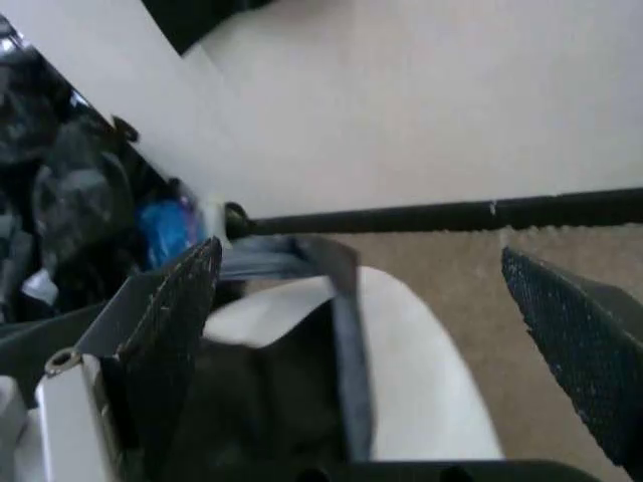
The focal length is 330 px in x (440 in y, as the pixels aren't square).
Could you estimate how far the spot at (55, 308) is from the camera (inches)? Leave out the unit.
26.9

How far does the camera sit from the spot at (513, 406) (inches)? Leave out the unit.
16.9

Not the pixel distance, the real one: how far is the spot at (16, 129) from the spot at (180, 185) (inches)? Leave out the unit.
15.8

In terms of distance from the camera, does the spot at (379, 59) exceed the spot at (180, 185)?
No

